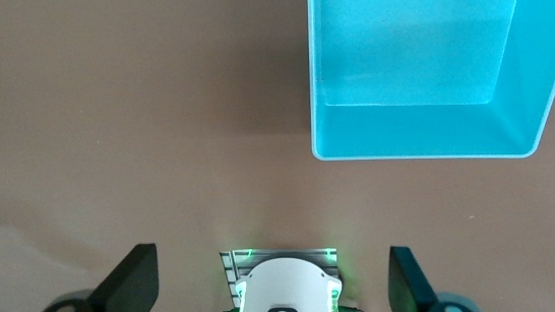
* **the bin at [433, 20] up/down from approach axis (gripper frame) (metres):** up 0.132
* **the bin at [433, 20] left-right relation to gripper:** right
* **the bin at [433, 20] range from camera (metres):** 0.449
